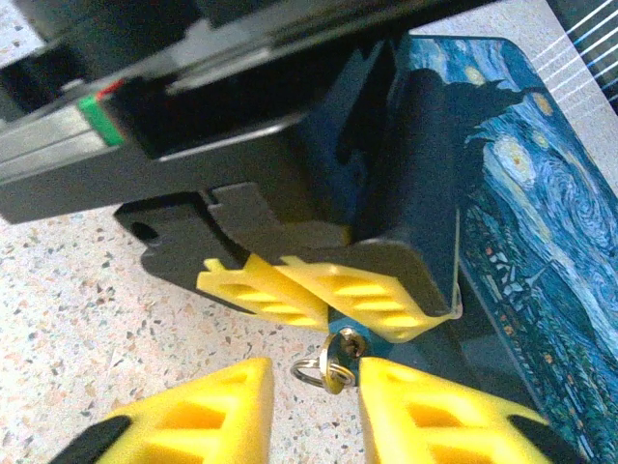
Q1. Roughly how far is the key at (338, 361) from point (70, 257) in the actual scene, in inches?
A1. ~3.9 in.

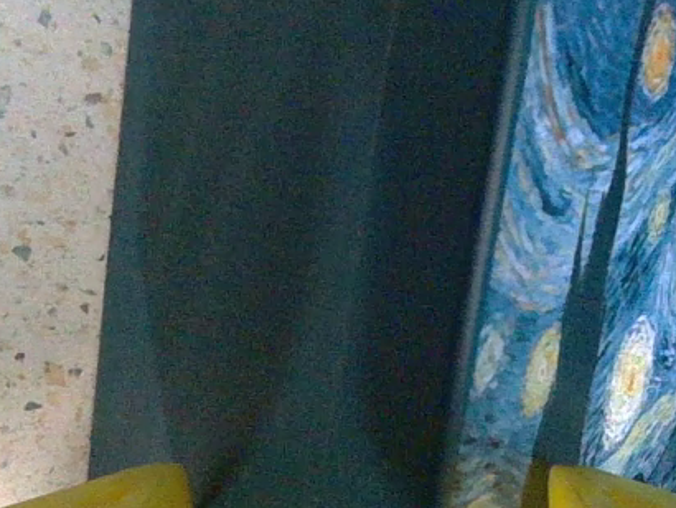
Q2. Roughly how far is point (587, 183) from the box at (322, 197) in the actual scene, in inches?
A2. ~1.2 in.

